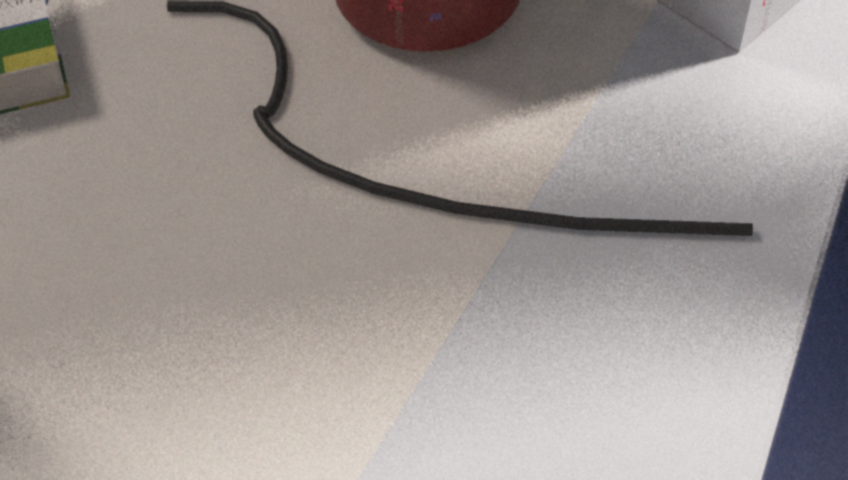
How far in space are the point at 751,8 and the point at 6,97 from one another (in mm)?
273

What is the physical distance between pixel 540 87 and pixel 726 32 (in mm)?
73

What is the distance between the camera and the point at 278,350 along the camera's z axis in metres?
0.456

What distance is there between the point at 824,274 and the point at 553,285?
2.679 ft

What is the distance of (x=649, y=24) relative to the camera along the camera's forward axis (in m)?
0.538

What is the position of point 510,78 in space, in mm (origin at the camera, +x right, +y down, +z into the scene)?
(32, -60, 523)

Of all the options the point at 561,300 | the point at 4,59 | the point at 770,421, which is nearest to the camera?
the point at 770,421

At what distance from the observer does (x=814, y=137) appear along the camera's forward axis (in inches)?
19.81

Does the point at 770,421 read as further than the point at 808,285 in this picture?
No

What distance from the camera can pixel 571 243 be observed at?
1.569ft

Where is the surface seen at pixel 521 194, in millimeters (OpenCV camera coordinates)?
(34, -16, 491)

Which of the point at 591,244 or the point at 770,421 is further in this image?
the point at 591,244

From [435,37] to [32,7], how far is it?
14.9 centimetres

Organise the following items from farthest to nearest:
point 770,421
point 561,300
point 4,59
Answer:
point 4,59, point 561,300, point 770,421

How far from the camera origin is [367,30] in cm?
52.5

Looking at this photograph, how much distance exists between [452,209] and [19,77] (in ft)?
0.541

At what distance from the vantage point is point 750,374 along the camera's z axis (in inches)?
17.59

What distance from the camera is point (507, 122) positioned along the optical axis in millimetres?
510

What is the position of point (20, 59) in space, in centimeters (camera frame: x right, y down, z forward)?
(-14.5, -6.5, 50.5)

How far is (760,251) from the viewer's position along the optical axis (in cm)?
47.5

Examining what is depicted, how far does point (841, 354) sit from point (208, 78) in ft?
2.611

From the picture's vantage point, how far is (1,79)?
506mm
